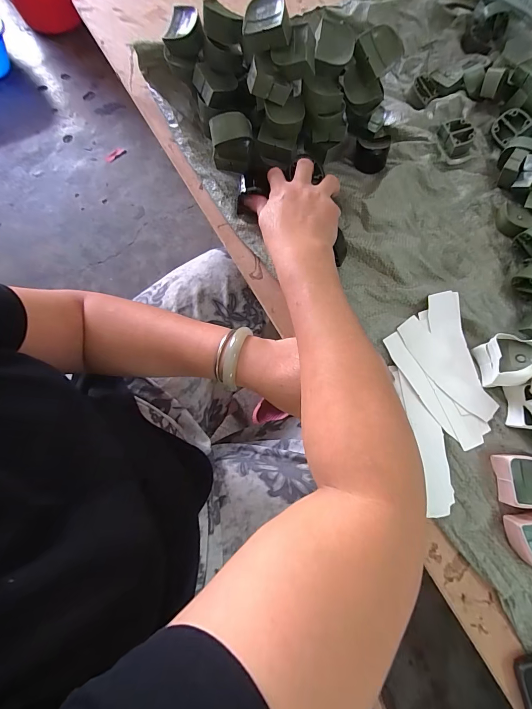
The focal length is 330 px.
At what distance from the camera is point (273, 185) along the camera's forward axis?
1.181 ft

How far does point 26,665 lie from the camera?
0.563 ft

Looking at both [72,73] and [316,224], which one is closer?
[316,224]

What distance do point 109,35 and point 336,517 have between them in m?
0.734

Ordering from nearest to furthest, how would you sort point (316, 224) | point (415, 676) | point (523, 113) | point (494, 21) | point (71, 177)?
1. point (316, 224)
2. point (523, 113)
3. point (494, 21)
4. point (415, 676)
5. point (71, 177)

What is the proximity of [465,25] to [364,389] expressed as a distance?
666 millimetres

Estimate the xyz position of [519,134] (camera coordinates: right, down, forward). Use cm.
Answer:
(35.5, -31.1, 38.7)

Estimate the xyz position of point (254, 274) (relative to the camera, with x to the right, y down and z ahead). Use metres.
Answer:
(-0.011, -0.105, 0.401)

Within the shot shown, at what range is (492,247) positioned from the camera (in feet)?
1.268

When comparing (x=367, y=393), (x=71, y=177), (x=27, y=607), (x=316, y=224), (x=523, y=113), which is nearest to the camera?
(x=27, y=607)

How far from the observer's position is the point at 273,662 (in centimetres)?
15.6

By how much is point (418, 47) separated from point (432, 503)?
64.5 centimetres

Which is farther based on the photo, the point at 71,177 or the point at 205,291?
the point at 71,177

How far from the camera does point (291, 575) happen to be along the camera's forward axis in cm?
18.0

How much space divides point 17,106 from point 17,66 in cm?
37.1

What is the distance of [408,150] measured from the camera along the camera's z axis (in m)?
0.408

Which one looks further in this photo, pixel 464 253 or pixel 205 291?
pixel 205 291

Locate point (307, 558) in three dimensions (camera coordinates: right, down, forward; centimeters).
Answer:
(2.4, 10.1, 18.6)

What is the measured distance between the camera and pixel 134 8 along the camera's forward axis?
0.514 metres

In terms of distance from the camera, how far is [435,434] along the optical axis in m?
0.348

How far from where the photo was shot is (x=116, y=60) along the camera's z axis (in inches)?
19.04

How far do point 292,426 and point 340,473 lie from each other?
1.141 feet

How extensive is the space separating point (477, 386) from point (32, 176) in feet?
5.366
